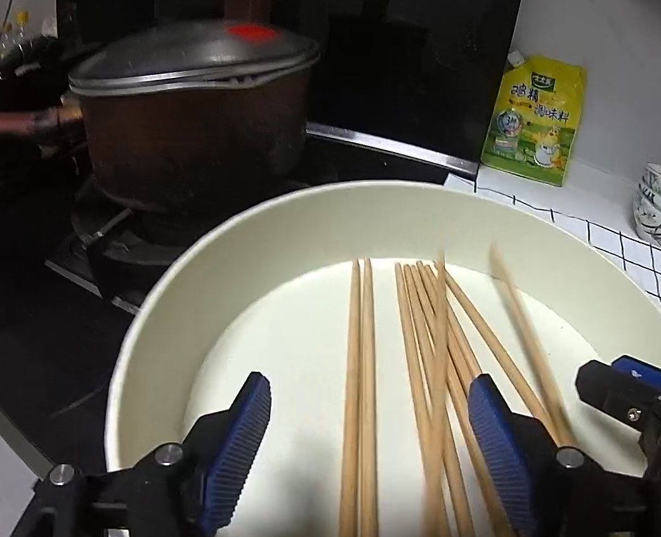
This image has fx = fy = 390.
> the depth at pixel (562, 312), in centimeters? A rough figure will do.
Roughly 24 centimeters.
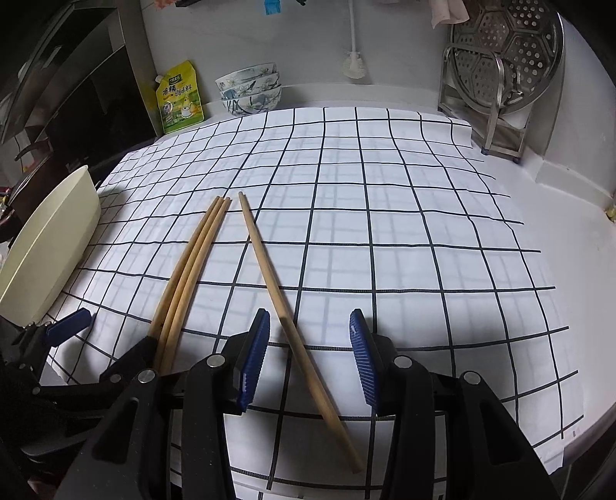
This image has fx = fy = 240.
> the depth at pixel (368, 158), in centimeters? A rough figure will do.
Roughly 24 centimeters.
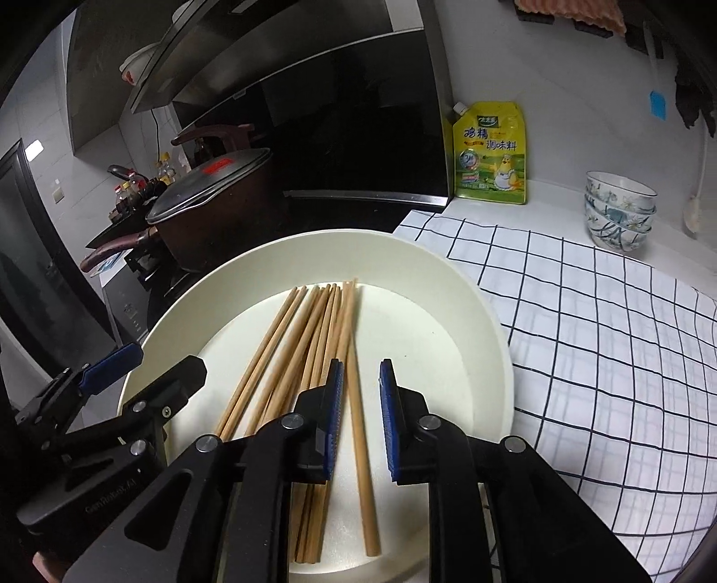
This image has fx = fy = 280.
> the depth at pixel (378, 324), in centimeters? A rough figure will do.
Roughly 23 centimeters.
